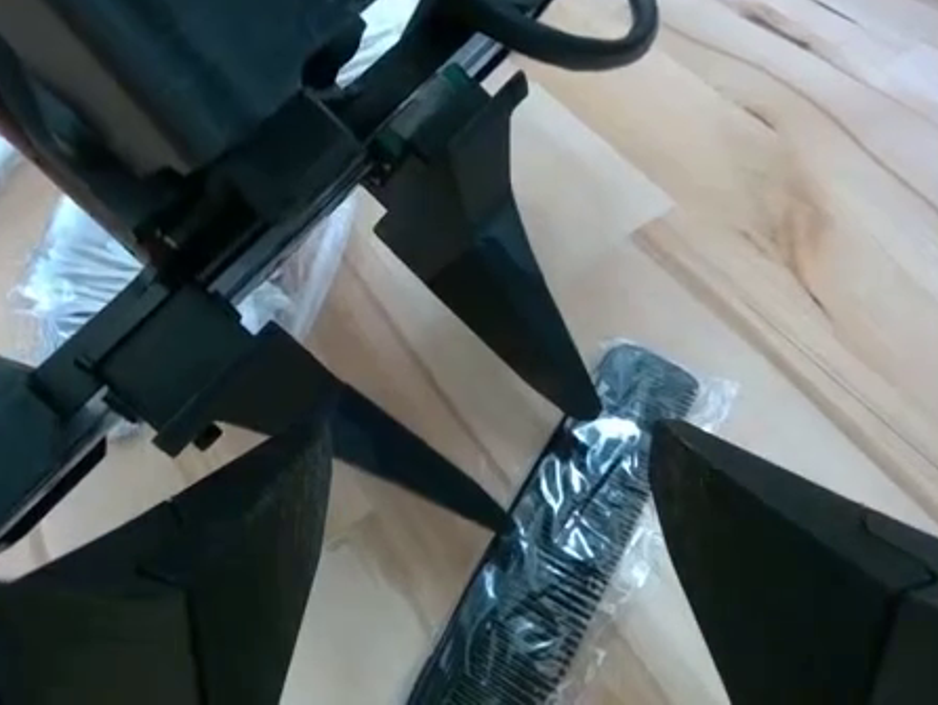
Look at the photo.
1. Lateral shift needed to align the end effector with the black comb, in mm?
10 right
2. Project the fingertip-to-black comb vector onto the approach axis: how long is it, in mm?
33
3. Where is the black comb vertically relative to where my hand is pointing, in the wrist camera image, in mm?
72 down
